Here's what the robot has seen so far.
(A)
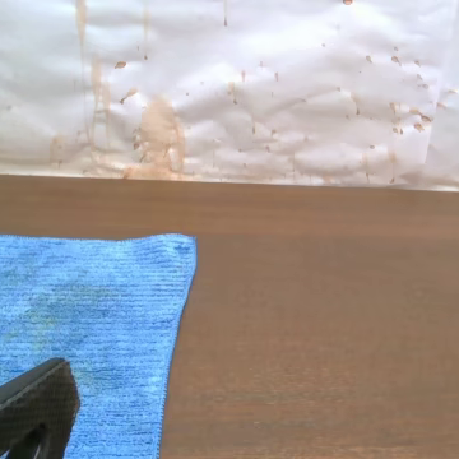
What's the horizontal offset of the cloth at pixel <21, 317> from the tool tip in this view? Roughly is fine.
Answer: 22 centimetres left.
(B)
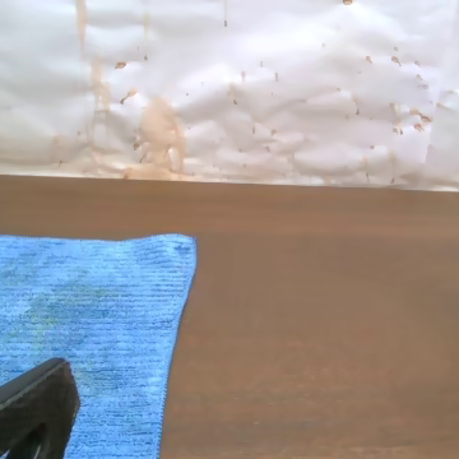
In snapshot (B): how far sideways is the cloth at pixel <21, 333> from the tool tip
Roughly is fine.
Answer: 21 centimetres left.
